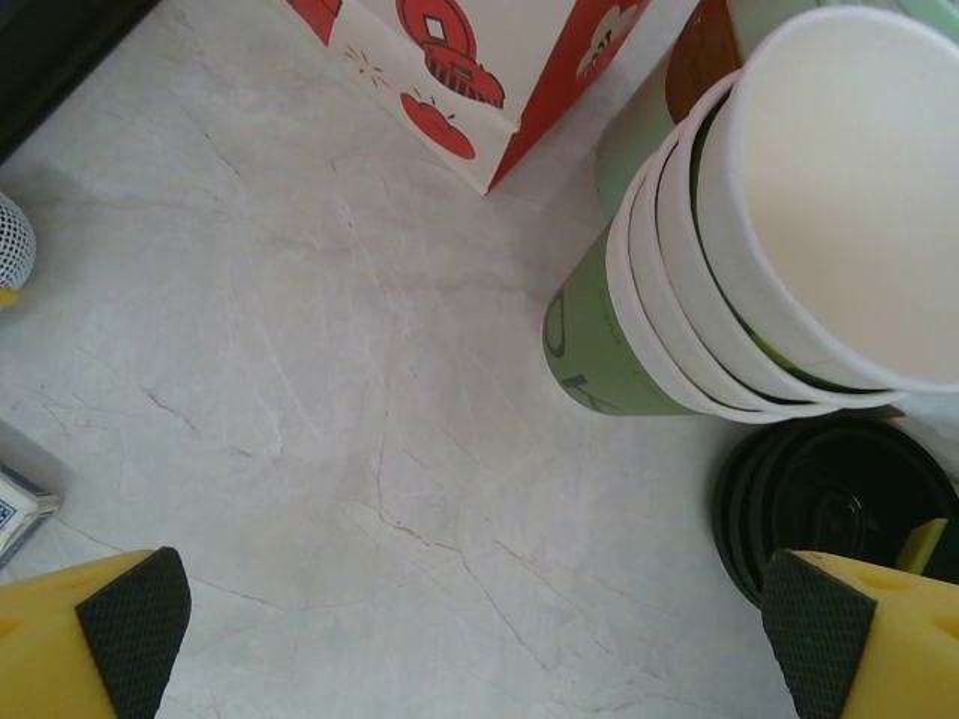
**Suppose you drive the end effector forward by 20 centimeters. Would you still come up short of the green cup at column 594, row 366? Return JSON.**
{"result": false}

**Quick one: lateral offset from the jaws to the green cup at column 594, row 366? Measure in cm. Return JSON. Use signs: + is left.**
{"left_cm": -4.3}

